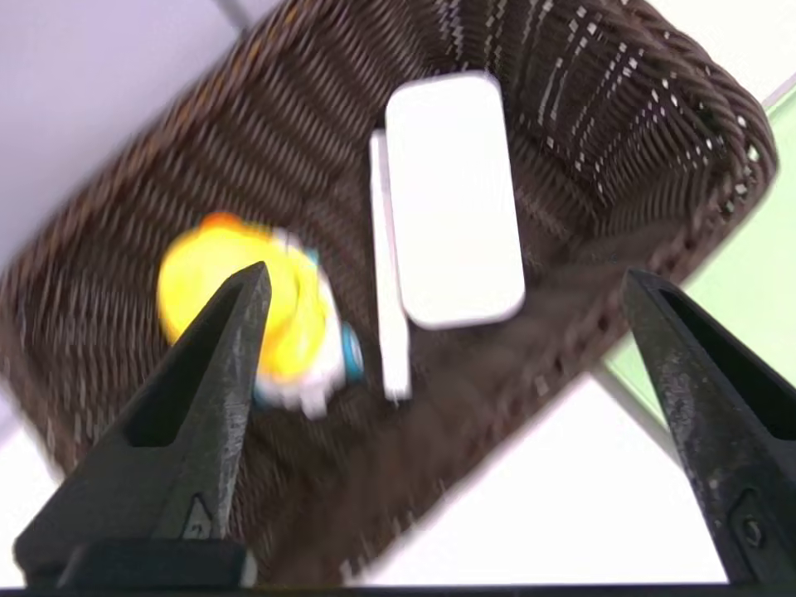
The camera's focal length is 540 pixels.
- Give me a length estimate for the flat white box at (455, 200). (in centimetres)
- 13.2 cm.
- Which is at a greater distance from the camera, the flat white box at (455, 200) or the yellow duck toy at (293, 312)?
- The flat white box.
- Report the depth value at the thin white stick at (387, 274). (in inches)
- 11.4 in.
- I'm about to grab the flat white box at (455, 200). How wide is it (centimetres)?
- 6.1 cm.
